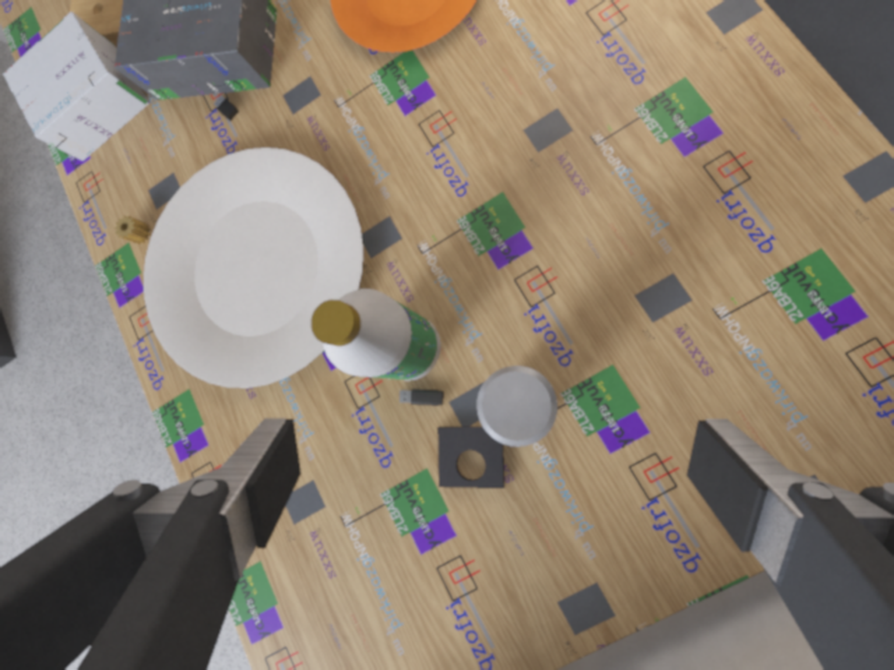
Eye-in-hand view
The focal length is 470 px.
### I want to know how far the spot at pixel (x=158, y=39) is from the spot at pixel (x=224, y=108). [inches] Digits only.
3

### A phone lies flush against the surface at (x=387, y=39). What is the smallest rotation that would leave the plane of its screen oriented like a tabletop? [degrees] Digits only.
12

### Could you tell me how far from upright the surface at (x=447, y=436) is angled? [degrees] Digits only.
90

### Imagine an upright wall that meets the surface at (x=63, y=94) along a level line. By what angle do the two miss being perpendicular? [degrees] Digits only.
0

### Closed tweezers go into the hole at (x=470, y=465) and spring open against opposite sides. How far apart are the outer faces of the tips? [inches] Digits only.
1

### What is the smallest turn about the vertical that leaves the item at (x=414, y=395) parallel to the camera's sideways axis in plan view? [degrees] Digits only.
2

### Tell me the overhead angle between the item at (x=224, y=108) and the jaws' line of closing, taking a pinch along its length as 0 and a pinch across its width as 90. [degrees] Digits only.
44

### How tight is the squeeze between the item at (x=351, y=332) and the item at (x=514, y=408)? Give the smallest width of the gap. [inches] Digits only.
3

